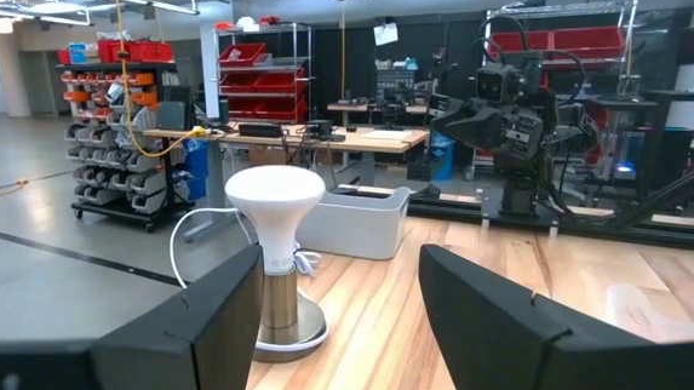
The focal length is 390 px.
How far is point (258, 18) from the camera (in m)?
5.462
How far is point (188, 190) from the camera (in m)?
3.478
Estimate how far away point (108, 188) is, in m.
3.222
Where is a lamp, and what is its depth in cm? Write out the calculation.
Location: (273, 191)
Opposite edges: (271, 165), (303, 355)
Apparent size = sqrt((303 - 271)**2 + (355 - 165)**2) = 193 px
Actual size ~ 18.8 cm
Depth = focal length * actual size / apparent size = 390 * 18.8 / 193 = 38.0 cm
